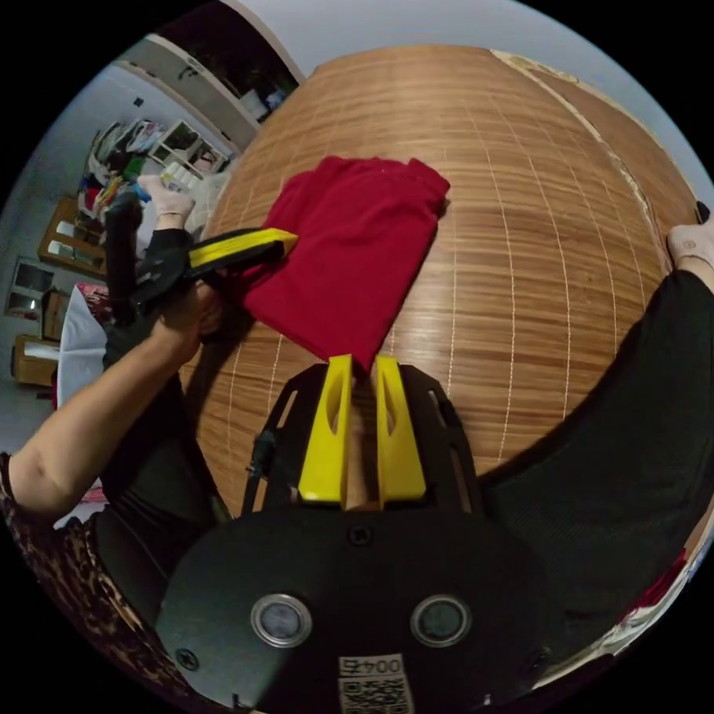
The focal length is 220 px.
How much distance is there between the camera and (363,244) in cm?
22.2

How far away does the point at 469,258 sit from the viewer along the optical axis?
0.651 feet

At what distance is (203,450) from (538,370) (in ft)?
1.571

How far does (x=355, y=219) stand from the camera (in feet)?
0.738

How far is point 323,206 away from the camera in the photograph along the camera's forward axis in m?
0.248

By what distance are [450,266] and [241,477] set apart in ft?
1.253

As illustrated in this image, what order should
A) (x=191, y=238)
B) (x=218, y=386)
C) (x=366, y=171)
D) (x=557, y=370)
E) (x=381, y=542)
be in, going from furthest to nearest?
(x=191, y=238), (x=218, y=386), (x=366, y=171), (x=557, y=370), (x=381, y=542)

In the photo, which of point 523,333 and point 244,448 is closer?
point 523,333

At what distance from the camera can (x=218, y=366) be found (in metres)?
0.294

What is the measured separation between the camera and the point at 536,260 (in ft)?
0.563

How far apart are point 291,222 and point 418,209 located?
16.8 cm

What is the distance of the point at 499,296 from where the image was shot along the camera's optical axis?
185 mm

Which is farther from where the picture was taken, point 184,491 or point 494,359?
point 184,491

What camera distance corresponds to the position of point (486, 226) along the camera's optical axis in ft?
0.634

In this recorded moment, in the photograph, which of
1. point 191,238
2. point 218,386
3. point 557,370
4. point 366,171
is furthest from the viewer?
point 191,238

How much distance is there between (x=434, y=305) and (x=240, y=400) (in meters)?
0.268

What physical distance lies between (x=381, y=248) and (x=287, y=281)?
11.8 centimetres

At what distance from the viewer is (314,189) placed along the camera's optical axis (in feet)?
0.835

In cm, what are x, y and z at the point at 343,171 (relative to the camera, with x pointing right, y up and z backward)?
(-2.2, 25.7, -24.4)

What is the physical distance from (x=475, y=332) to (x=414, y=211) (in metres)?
0.142

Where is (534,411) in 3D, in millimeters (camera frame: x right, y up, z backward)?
(169, -50, -164)

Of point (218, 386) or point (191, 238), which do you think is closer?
point (218, 386)

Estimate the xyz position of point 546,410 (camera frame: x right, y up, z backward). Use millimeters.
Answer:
(182, -50, -160)
